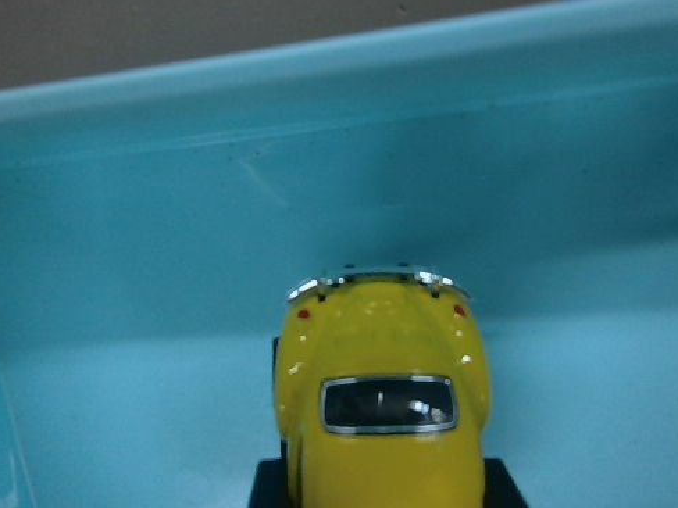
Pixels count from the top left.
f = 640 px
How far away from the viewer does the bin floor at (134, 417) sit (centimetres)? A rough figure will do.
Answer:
~21 cm.
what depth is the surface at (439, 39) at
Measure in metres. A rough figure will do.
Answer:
~0.09 m.
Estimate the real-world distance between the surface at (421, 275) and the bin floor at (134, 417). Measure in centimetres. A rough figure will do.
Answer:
~11 cm.
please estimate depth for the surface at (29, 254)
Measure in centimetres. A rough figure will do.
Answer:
~20 cm.
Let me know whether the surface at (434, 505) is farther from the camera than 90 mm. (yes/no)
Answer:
Yes.
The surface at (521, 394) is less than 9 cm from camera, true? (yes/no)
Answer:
No.
